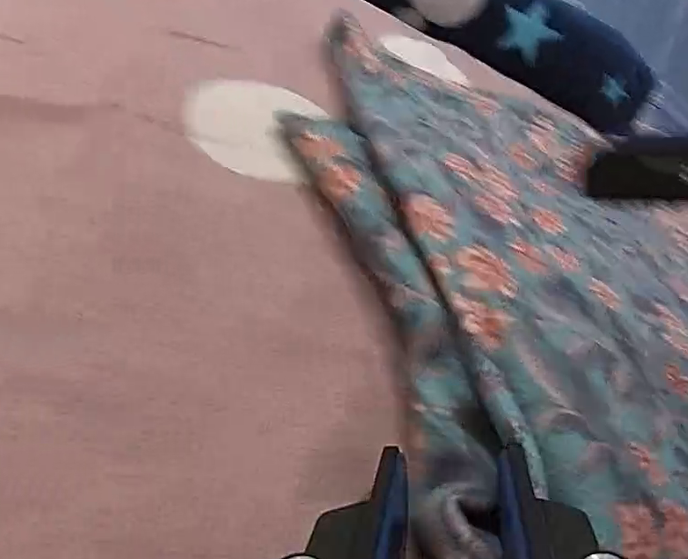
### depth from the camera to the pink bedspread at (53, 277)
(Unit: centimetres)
12.4 cm

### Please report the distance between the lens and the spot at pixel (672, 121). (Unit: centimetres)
115.0 cm

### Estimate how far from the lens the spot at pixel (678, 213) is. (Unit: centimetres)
40.5 cm

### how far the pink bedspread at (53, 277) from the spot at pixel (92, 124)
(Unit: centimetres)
6.5 cm

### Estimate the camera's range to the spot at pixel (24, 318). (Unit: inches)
4.5 in

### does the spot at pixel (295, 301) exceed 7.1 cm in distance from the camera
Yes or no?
yes

